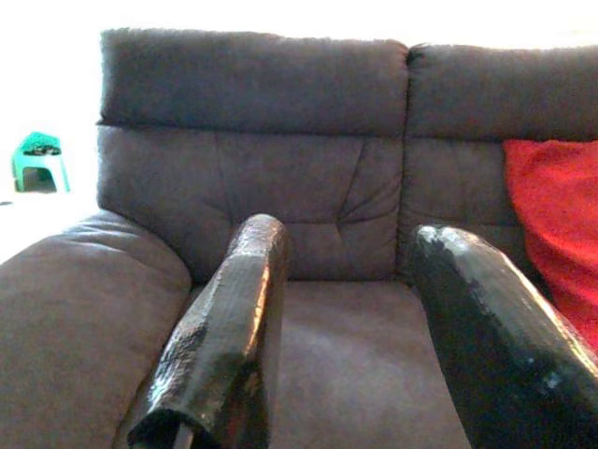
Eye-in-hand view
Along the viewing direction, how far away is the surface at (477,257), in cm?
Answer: 7.3cm.
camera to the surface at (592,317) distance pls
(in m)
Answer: 0.595m.
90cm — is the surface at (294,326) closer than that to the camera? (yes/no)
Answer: Yes.
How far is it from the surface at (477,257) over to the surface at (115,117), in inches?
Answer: 32.5in.
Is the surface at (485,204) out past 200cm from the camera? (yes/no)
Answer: No.
